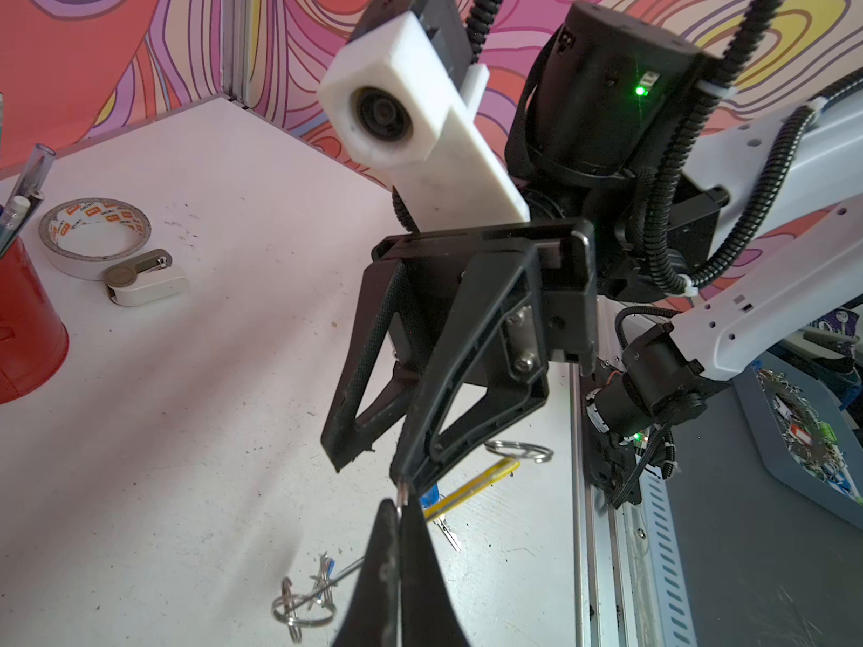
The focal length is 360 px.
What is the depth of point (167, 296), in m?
0.372
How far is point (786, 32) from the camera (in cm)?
43.8
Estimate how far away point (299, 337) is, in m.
0.403
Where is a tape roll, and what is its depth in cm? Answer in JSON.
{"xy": [94, 232], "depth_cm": 39.1}
